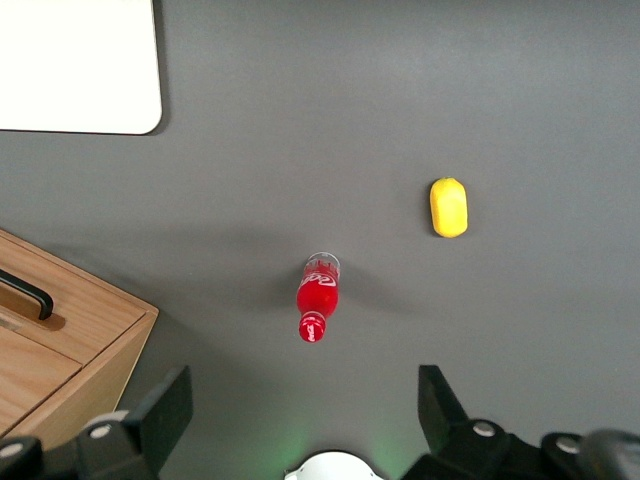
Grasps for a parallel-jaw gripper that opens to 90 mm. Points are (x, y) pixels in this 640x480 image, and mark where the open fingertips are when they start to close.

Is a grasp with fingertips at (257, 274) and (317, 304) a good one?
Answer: No

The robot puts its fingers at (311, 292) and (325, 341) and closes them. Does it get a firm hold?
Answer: Yes

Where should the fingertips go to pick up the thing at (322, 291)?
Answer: [[293, 309], [336, 316]]

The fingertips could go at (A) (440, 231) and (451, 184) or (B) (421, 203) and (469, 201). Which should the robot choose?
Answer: B

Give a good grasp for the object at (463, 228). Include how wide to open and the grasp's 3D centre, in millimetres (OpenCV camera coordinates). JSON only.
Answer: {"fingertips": [[422, 209], [468, 202]], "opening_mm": 62, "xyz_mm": [166, -47, 531]}

